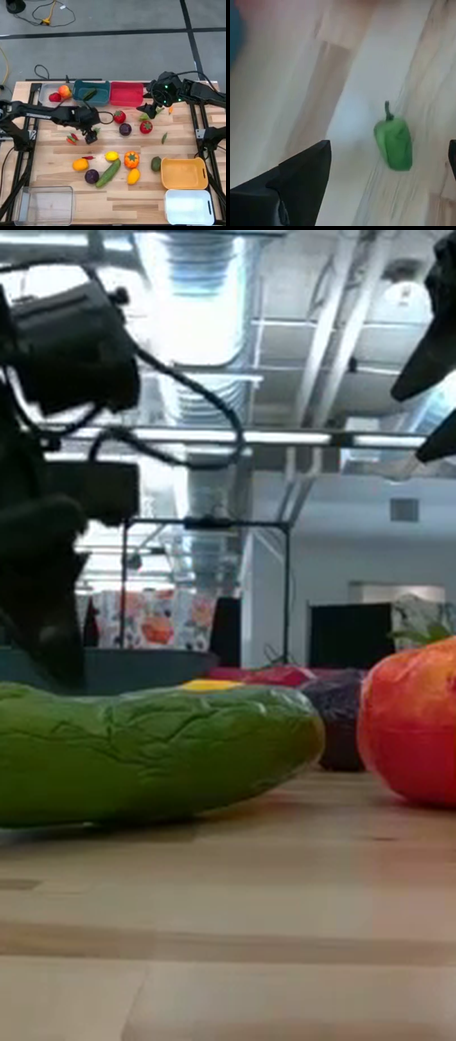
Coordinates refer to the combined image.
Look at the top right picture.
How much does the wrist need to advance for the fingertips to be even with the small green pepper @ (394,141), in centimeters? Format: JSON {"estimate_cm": 2.7}
